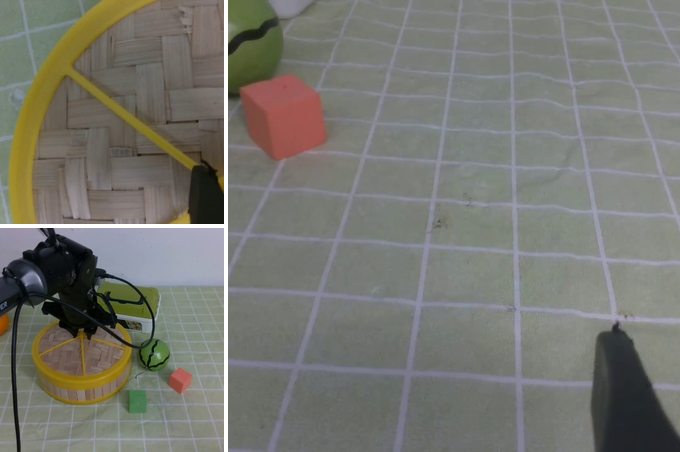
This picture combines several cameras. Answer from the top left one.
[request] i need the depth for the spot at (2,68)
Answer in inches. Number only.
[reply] 9.6
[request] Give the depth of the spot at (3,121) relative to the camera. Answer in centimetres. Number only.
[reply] 24.3
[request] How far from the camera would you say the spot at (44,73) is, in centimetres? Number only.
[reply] 15.3
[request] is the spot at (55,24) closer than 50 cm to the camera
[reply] Yes
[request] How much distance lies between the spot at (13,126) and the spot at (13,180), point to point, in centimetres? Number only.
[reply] 9.6
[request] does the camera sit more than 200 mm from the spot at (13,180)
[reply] No
